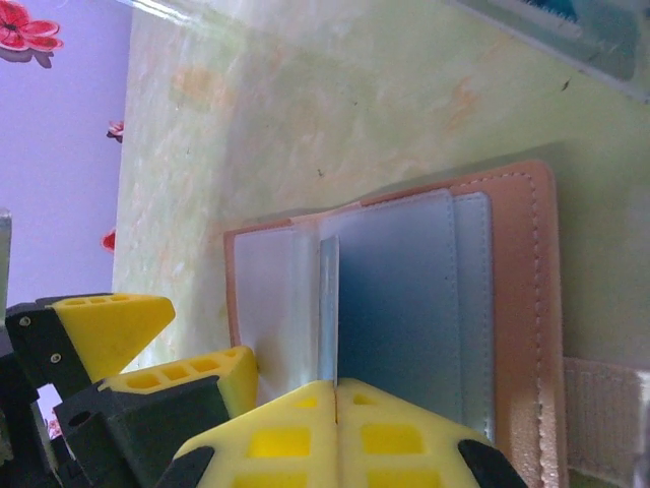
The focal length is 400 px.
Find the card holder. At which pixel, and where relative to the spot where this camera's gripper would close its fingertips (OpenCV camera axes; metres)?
(508,305), offset (0.038, -0.023, -0.006)

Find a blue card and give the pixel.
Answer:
[336, 305]

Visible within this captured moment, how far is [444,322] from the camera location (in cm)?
9.9

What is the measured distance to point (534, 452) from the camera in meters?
0.080

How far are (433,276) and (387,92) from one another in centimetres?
6.6

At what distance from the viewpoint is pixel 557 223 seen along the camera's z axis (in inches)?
3.20

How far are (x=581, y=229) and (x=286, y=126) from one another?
5.32 inches

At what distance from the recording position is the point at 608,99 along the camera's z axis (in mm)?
79

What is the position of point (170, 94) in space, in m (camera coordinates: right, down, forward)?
(-0.146, -0.139, 0.362)

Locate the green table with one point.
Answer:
[335,111]

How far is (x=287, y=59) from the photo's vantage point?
188mm

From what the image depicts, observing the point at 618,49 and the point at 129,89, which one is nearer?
the point at 618,49

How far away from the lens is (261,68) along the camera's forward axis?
0.211 meters

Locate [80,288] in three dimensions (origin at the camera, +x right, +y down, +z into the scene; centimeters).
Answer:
(-36.7, 6.5, 58.2)

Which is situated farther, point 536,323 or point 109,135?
point 109,135

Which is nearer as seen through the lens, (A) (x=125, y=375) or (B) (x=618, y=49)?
(B) (x=618, y=49)

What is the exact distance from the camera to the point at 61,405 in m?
0.127

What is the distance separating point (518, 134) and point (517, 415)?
0.209 feet

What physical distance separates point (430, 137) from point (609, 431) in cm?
8.2

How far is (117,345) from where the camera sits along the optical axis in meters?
0.231
